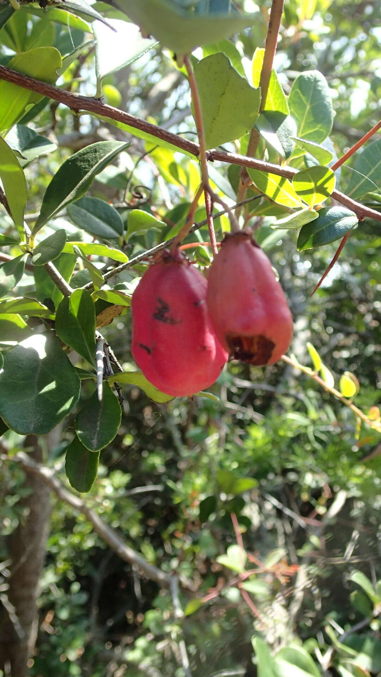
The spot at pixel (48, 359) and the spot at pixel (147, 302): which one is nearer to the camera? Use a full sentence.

Of the two, the spot at pixel (48, 359) and the spot at pixel (147, 302), the one nearest the camera is the spot at pixel (147, 302).

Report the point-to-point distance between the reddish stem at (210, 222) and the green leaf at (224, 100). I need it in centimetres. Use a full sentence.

The vector from the reddish stem at (210, 222) to the green leaf at (224, 100) has a length of 2.8 cm.

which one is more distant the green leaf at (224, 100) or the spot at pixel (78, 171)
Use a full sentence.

Comparing the spot at pixel (78, 171) and the green leaf at (224, 100), the more distant object is the spot at pixel (78, 171).

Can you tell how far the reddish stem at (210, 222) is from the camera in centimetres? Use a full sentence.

The distance from the camera to the reddish stem at (210, 222) is 15.8 cm.

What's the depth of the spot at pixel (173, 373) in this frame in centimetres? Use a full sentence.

The estimated depth of the spot at pixel (173, 373) from the camera is 14.2 cm.

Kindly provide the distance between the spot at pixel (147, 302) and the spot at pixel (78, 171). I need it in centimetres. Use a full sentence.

Measured point to point, the spot at pixel (147, 302) and the spot at pixel (78, 171) are 6.4 cm apart.

